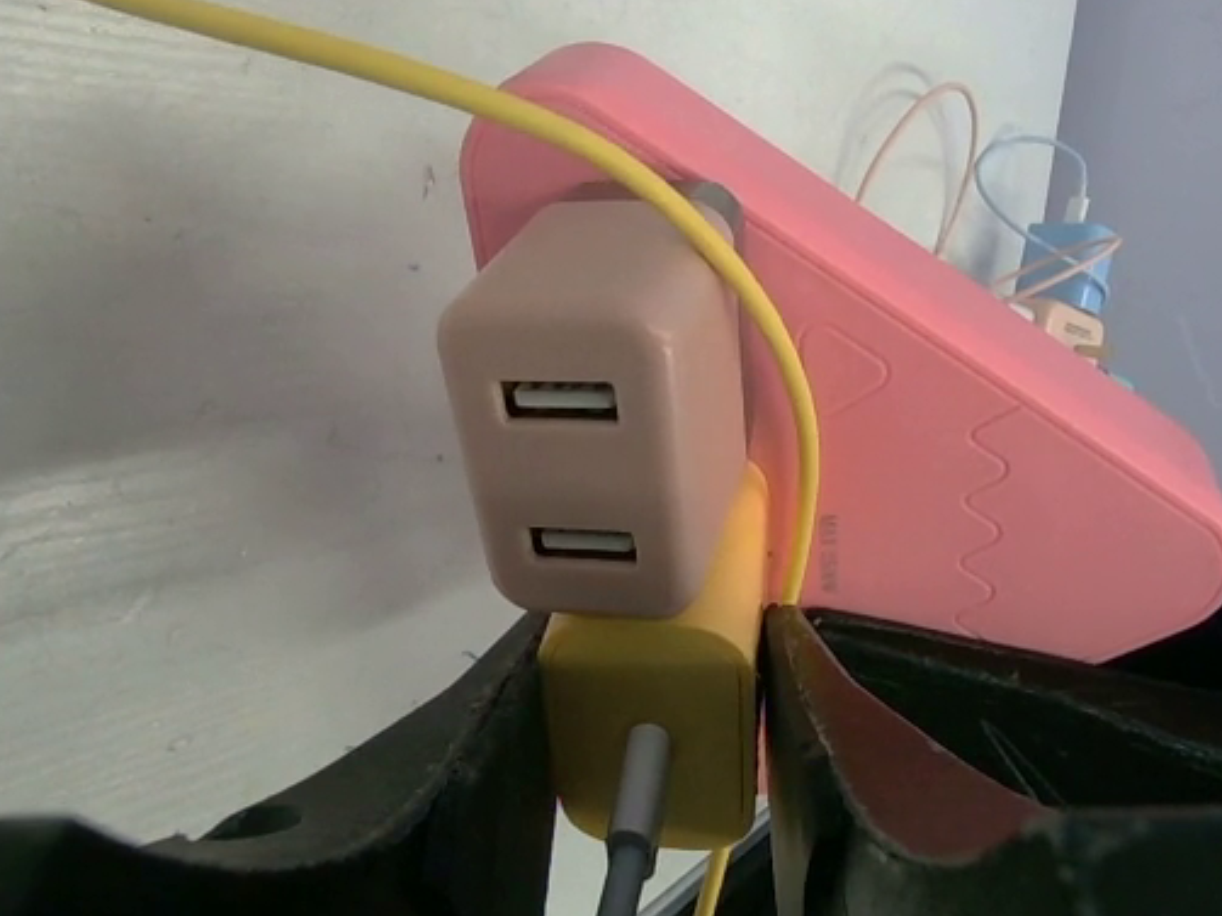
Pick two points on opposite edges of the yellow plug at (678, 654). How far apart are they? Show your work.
Actual size ≈ 2.6 cm
Edge pixels: (540, 648), (754, 658)
Apparent size = sqrt((754 - 540)^2 + (658 - 648)^2) = 214 px
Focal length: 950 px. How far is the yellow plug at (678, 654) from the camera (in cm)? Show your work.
Distance = focal length * actual size / apparent size = 950 * 2.6 / 214 = 11.5 cm
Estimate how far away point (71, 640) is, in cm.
17.8
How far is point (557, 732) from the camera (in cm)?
12.0
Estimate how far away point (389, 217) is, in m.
0.215
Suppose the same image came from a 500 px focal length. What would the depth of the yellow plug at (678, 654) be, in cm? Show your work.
Distance = focal length * actual size / apparent size = 500 * 2.6 / 214 = 6.1 cm
